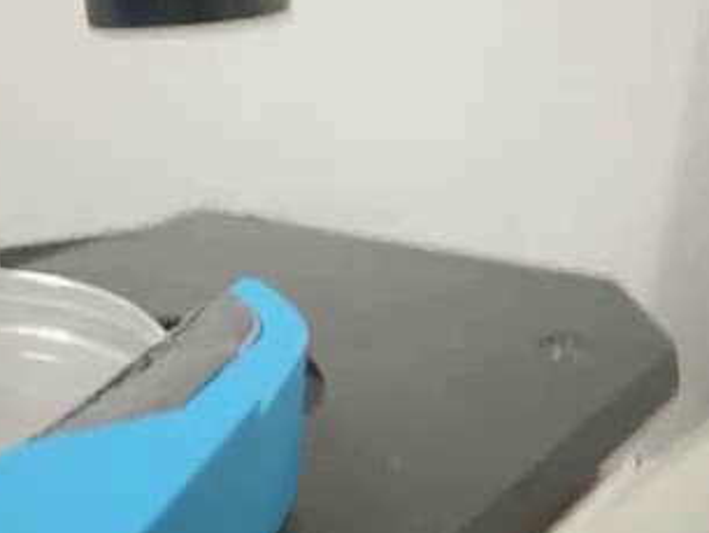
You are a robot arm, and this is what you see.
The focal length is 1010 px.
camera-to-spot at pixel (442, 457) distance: 19.3 centimetres
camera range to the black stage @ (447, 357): 23.5 centimetres
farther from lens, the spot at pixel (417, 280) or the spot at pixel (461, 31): The spot at pixel (461, 31)
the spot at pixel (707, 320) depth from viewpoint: 42.7 centimetres
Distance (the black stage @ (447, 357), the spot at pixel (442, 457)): 4.5 centimetres
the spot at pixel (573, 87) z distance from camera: 43.4 centimetres
